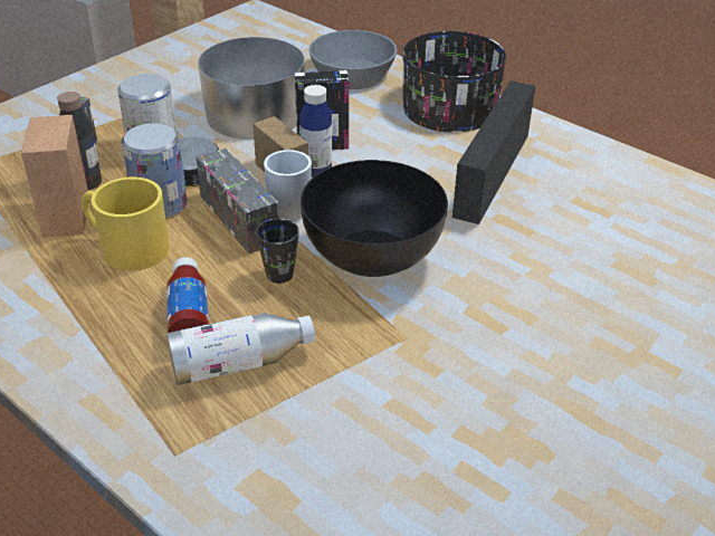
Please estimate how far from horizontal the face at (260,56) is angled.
about 88°
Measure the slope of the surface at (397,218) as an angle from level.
about 47°
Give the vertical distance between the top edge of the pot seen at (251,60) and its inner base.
about 87 mm
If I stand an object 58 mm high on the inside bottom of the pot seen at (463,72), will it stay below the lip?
yes
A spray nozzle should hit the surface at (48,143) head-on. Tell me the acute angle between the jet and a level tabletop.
about 90°
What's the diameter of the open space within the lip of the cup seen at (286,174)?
about 55 mm
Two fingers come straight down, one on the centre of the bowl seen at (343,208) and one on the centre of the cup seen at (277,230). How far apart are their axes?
about 122 mm
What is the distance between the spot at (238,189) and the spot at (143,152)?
about 128 mm
